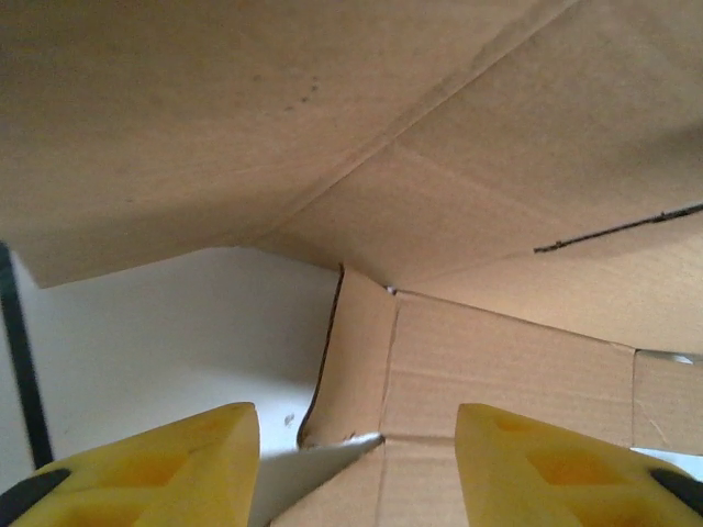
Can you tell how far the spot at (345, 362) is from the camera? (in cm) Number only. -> 13.2
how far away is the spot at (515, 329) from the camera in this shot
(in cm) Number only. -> 17.8
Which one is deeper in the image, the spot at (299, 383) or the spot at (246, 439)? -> spot at (299, 383)
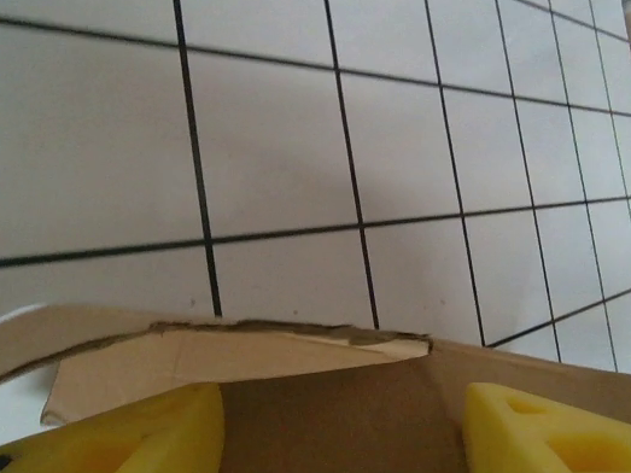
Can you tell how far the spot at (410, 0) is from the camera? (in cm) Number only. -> 35.0
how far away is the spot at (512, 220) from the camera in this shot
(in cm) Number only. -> 38.9
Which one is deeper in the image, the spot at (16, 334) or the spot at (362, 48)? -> spot at (362, 48)
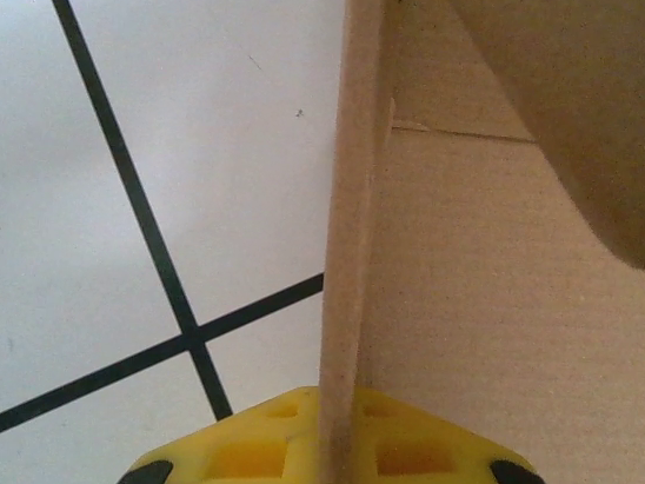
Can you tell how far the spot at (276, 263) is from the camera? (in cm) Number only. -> 11.0
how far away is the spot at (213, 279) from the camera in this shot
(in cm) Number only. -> 10.8
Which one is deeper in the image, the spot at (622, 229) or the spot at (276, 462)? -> spot at (622, 229)
